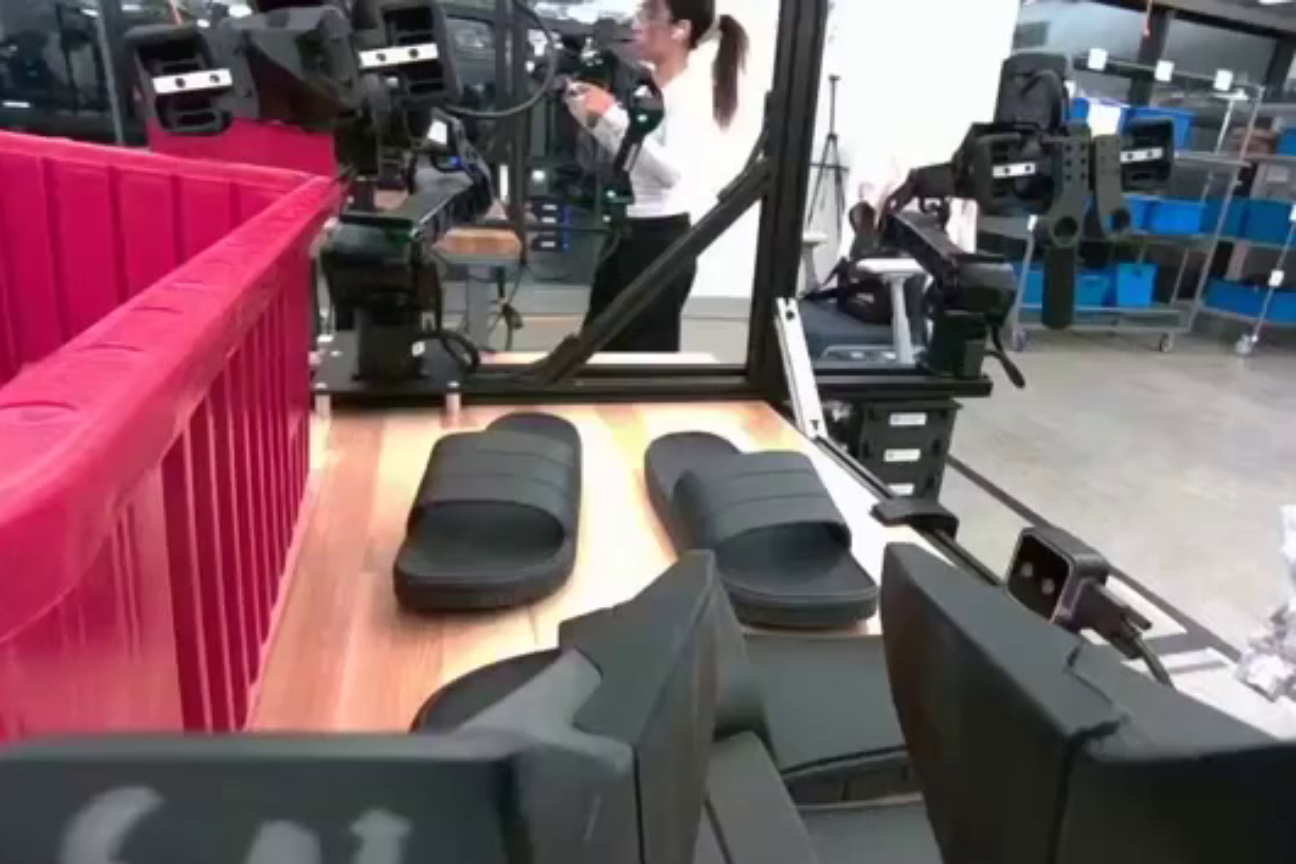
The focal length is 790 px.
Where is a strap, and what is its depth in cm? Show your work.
Position in the image: (748, 491)
Edges: (674, 500), (828, 500)
Apparent span = 828 − 674 = 154 px
Physical span ≈ 9.6 cm
Distance from the camera = focal length × physical span / apparent span = 790 × 9.6 / 154 = 49.2 cm
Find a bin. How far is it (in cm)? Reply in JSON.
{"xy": [76, 428], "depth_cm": 9.9}
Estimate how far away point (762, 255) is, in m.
0.80
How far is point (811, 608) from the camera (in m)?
0.43
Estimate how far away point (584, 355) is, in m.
0.80
